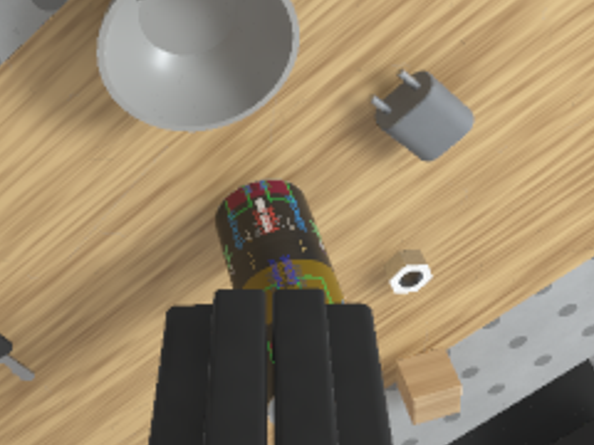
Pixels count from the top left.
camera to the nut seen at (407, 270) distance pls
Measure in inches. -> 21.5 in
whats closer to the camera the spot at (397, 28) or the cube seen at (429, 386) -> the spot at (397, 28)
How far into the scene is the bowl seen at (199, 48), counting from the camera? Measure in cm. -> 40.4 cm
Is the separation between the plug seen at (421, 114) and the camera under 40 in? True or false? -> true
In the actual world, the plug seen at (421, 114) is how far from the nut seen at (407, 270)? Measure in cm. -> 13.2 cm
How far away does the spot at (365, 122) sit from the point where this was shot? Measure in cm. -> 46.8 cm
